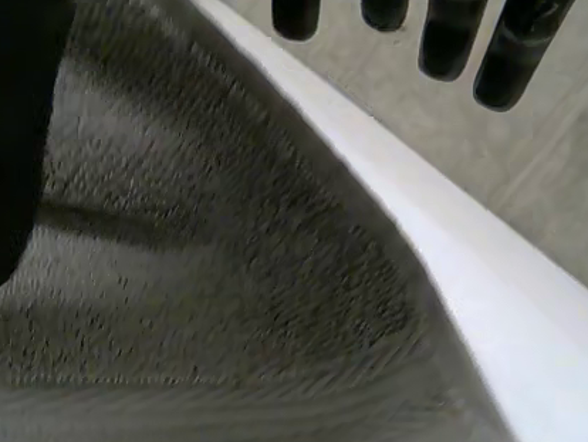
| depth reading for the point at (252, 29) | 77.1 cm |
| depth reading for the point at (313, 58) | 71.8 cm |
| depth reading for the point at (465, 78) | 58.5 cm |
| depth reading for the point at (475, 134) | 57.5 cm |
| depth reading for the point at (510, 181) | 54.9 cm |
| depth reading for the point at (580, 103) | 51.1 cm |
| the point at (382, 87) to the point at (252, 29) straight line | 22.9 cm |
